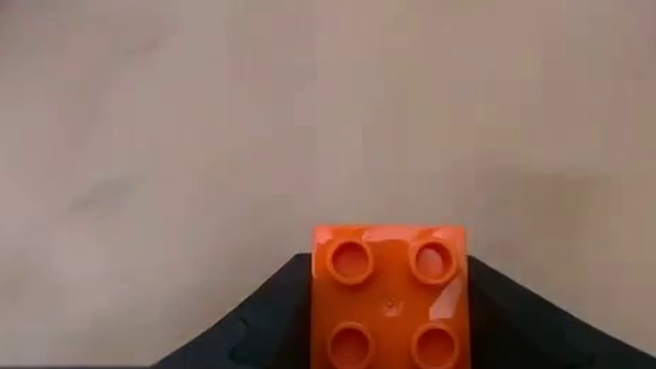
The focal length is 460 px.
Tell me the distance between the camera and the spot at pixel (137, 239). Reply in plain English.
That's 0.122 meters.
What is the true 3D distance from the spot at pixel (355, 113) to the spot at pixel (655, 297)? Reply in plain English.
It's about 0.110 meters.
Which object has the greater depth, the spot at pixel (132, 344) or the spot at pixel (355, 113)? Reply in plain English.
I think the spot at pixel (355, 113).
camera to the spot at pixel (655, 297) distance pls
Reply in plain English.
I'd say 0.137 meters.
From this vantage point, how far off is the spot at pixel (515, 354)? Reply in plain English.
Its depth is about 0.069 meters.
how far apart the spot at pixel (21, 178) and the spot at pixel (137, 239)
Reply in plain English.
They're about 0.034 meters apart.
